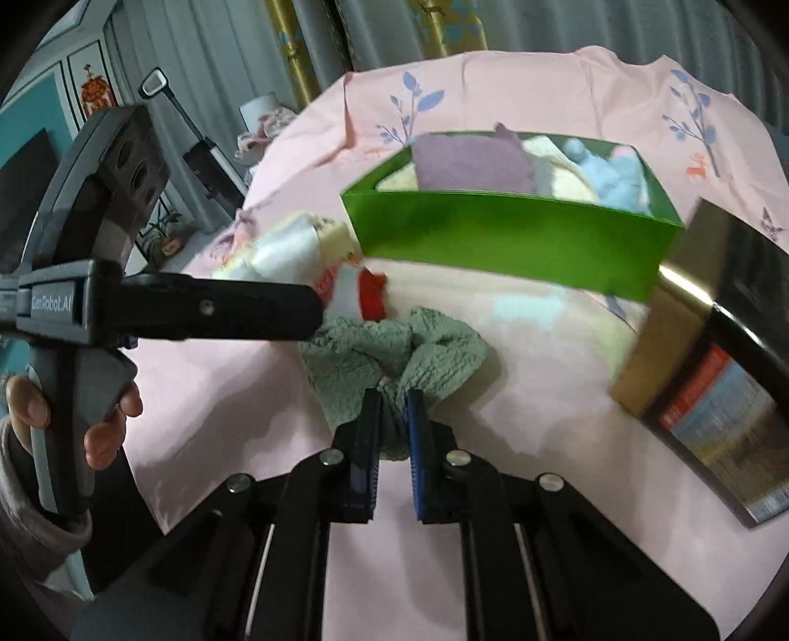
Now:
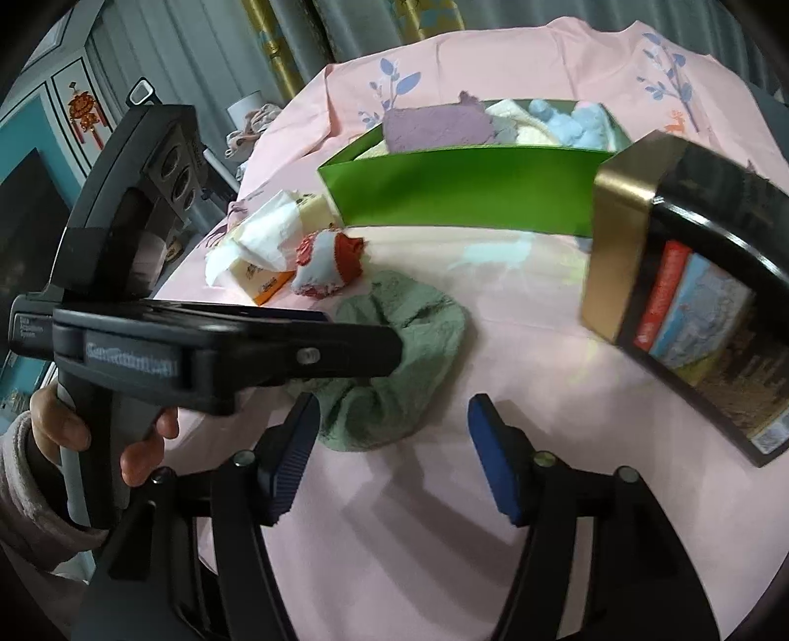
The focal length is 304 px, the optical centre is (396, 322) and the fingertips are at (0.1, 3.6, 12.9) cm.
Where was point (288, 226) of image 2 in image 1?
[306, 255]
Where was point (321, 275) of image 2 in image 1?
[343, 317]
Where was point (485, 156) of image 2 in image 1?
[526, 206]
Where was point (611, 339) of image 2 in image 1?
[635, 413]
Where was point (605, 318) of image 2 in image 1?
[635, 396]
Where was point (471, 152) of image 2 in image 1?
[511, 200]
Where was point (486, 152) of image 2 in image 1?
[528, 203]
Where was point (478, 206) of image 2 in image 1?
[509, 253]
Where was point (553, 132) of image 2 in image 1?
[590, 179]
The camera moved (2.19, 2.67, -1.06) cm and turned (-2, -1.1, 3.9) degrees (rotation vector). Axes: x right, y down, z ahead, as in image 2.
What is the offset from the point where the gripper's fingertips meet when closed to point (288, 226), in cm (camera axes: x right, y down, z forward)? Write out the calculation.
Match in image 1: (306, 255)
Lens distortion: too large to triangulate
Estimated depth ≈ 24.4 cm
Right of the camera ≈ -9.5 cm
Down from the camera ≈ -8.4 cm
Offset = (right, down, depth) - fingertips = (-9.5, -8.4, 24.4) - (0.1, 3.6, 12.9) = (-9.6, -12.0, 11.5) cm
If I closed now, would that point be between the fingertips? no
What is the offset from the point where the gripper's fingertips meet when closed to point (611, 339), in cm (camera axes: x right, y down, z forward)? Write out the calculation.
Match in image 1: (635, 413)
Lens distortion: too large to triangulate
Estimated depth ≈ 12.5 cm
Right of the camera ≈ 10.8 cm
Down from the camera ≈ 0.9 cm
Offset = (right, down, depth) - fingertips = (10.8, 0.9, 12.5) - (0.1, 3.6, 12.9) = (10.7, -2.7, -0.4) cm
If I closed now, would that point be between the fingertips? no
